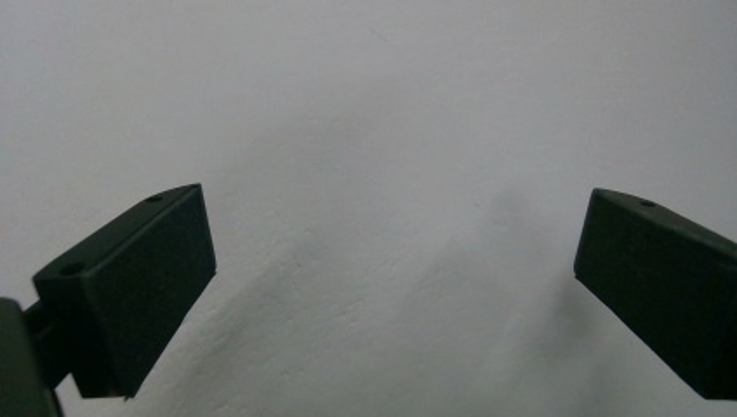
What depth does the camera see point column 501, row 391 at?
Answer:
~10.3 centimetres
What depth would a depth sensor at the camera report for point column 369, row 355?
Answer:
~10.9 centimetres
Along the viewing direction, how far away is point column 522, row 370?
Answer:
~10.5 centimetres
Does point column 525, row 155 or point column 711, row 313 sit farther from the camera?
Answer:
Point column 525, row 155
I need to know: is point column 39, row 209 over 29 centimetres from the camera? Answer yes or no.
Answer:
No
